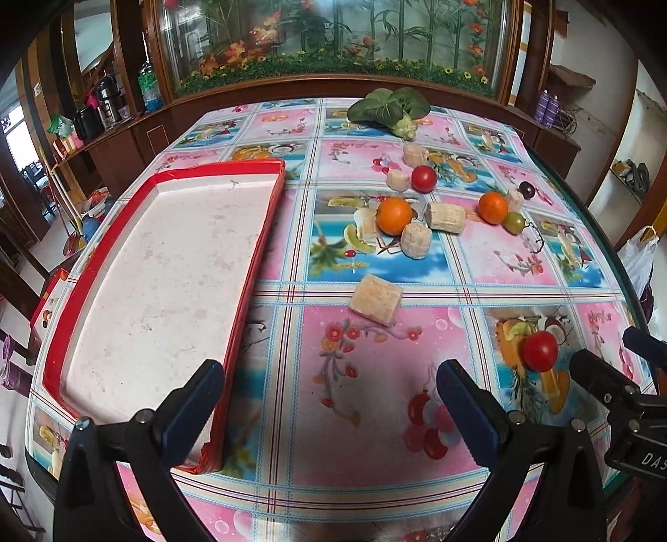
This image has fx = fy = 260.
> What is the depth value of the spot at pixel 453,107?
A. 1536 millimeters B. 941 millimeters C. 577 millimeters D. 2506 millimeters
B
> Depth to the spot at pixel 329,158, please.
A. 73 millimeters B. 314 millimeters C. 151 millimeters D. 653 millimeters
B
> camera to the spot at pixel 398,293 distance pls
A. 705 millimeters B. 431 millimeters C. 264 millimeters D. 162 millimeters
D
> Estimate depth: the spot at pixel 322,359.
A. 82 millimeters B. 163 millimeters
B
